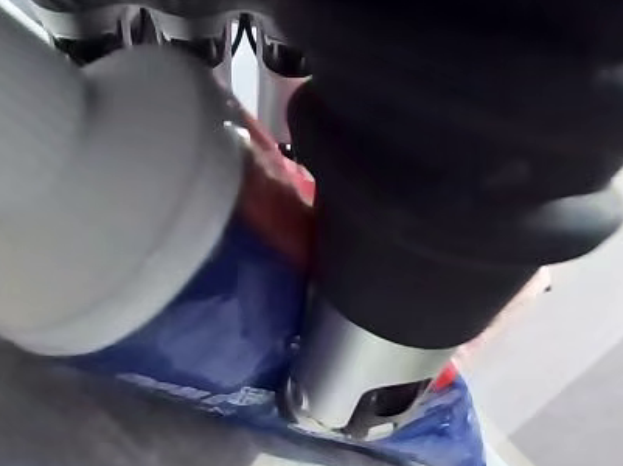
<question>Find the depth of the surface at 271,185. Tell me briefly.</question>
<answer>The surface at 271,185 appears at a camera distance of 7.3 cm.</answer>
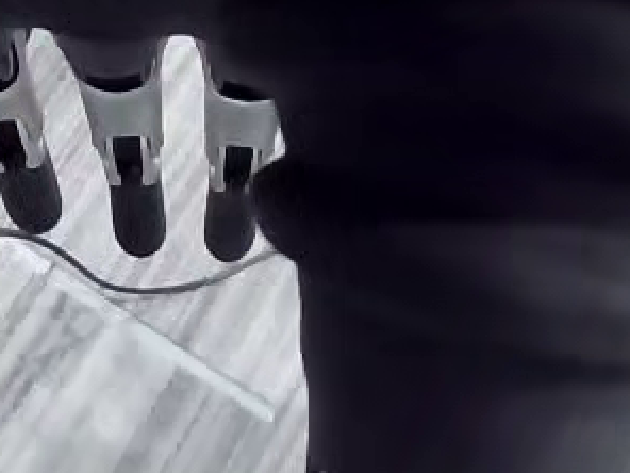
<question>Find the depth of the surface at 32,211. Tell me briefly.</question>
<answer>The surface at 32,211 appears at a camera distance of 16.8 cm.</answer>
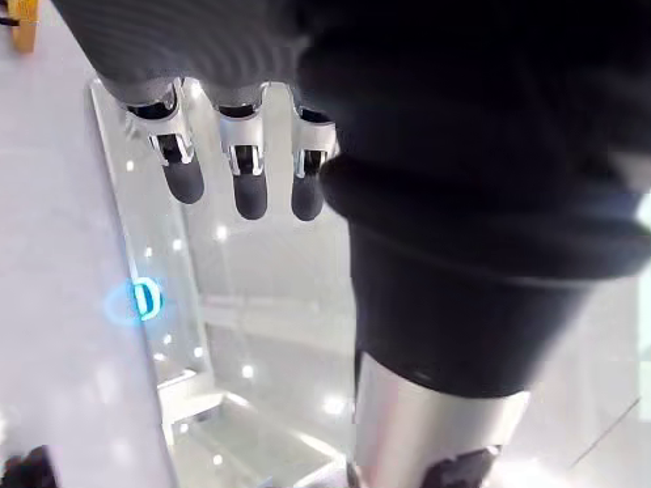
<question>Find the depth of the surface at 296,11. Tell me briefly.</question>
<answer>The surface at 296,11 appears at a camera distance of 5.7 cm.</answer>
